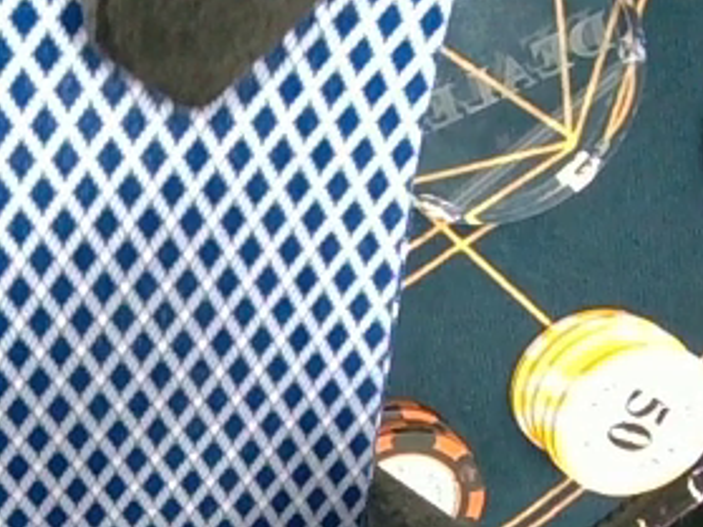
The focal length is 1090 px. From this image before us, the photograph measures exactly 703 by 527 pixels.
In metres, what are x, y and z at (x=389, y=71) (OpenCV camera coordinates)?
(0.003, -0.016, 0.098)

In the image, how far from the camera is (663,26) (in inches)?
10.47

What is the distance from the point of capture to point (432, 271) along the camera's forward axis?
0.272 metres

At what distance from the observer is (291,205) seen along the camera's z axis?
0.327ft

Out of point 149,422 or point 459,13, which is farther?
point 459,13

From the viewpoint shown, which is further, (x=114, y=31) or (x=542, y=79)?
(x=542, y=79)

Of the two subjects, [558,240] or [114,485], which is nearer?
[114,485]

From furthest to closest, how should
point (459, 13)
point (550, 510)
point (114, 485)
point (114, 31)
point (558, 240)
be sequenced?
point (550, 510) > point (558, 240) > point (459, 13) > point (114, 485) > point (114, 31)

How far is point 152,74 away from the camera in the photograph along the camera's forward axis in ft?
0.283

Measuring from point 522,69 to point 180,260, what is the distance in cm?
17.1

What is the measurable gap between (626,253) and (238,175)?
20.0cm

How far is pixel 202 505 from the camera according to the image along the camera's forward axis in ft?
0.353

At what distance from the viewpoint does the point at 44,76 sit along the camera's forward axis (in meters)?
0.088

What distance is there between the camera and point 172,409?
103mm

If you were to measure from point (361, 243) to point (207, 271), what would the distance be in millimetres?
15

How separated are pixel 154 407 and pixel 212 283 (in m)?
0.013

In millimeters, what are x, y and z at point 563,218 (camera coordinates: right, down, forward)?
(47, -10, 275)

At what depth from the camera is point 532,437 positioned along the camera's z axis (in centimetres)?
28.7

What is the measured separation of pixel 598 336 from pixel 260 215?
193 millimetres

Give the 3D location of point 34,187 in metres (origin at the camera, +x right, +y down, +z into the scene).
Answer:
(-0.027, -0.007, 0.091)

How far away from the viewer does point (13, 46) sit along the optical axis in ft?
0.283

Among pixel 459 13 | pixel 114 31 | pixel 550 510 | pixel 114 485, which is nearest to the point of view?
pixel 114 31
